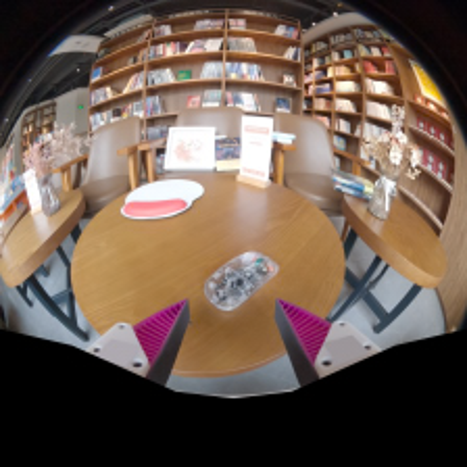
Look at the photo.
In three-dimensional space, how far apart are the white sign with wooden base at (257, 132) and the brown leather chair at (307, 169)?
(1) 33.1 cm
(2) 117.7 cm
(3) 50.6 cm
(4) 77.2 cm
(4) 77.2 cm
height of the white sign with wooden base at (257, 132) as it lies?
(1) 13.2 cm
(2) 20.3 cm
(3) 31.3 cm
(2) 20.3 cm
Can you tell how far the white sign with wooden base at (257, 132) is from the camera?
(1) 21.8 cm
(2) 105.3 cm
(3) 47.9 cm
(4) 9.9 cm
(3) 47.9 cm
